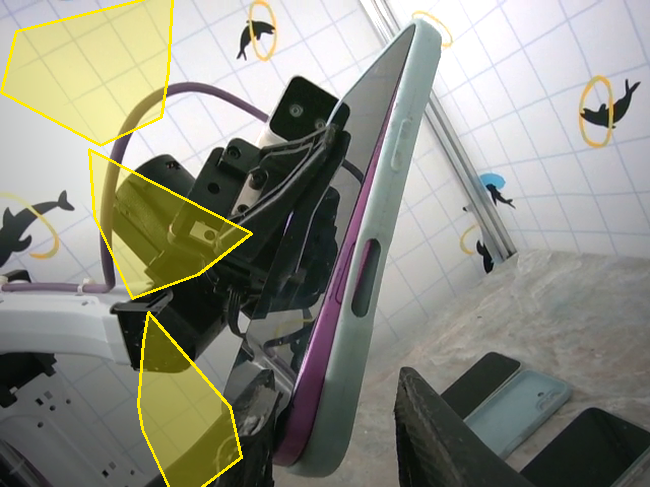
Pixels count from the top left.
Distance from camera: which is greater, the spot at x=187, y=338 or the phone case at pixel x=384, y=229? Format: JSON {"result": "spot at x=187, y=338"}
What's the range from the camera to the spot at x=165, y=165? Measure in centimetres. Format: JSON {"result_cm": 28.3}
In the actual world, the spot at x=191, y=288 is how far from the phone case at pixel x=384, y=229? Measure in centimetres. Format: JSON {"result_cm": 21.8}
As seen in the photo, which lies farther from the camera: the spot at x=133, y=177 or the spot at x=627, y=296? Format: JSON {"result": "spot at x=627, y=296"}
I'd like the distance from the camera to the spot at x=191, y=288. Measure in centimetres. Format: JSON {"result_cm": 28.8}
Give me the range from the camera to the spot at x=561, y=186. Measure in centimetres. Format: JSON {"result_cm": 68.9}
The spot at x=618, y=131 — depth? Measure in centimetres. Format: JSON {"result_cm": 54.7}
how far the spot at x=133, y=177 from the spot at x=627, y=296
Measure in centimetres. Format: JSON {"result_cm": 63.2}
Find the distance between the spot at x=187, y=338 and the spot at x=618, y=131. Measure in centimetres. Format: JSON {"result_cm": 61.1}
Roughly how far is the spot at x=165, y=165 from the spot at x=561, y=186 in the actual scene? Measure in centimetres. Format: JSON {"result_cm": 66.3}
